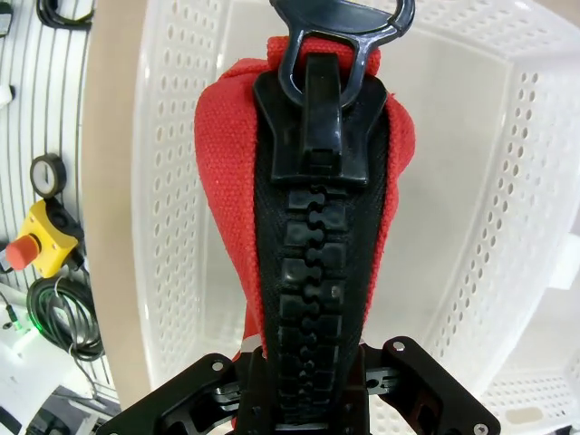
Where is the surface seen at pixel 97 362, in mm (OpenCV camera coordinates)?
(-347, 251, 486)

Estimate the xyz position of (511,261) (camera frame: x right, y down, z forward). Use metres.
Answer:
(0.133, 0.023, 0.166)

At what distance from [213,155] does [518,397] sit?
34.3 centimetres

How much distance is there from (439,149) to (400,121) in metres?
0.135

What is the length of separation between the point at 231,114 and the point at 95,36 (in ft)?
0.632

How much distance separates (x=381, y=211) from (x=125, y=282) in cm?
24.3

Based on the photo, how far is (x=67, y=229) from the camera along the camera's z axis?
36.5 cm

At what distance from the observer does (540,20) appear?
3.83 inches

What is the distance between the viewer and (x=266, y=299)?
0.068m

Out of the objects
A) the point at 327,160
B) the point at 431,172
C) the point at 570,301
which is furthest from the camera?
the point at 570,301

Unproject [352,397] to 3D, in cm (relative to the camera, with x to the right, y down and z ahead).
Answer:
(1.7, 4.7, 8.0)

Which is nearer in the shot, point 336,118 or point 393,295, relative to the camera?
point 336,118

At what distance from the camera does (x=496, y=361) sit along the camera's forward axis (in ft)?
0.534

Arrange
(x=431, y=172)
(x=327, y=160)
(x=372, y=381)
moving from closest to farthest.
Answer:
(x=327, y=160), (x=372, y=381), (x=431, y=172)

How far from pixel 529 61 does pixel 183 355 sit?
12.19 inches

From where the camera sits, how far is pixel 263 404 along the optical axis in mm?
79

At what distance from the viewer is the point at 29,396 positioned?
1.162 feet

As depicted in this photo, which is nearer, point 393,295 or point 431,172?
point 431,172

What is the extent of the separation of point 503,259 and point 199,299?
8.48 inches

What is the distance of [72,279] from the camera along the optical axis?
0.418m

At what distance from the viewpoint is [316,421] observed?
0.255 ft

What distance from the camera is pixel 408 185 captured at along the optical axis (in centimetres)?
20.0
